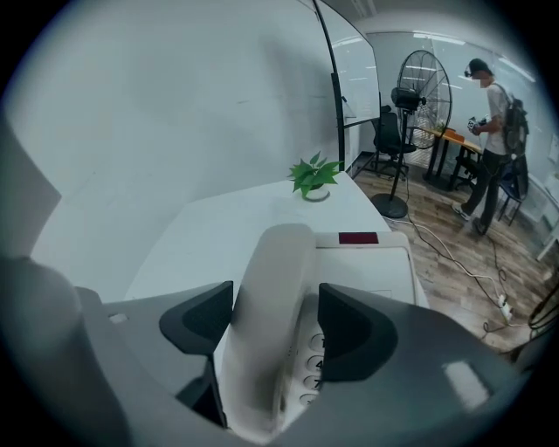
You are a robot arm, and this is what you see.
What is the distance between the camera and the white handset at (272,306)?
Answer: around 0.075 m
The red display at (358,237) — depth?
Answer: around 0.118 m
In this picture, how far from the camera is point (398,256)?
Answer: around 0.094 m
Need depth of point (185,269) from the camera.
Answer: around 0.225 m
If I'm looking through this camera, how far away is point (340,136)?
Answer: around 0.679 m
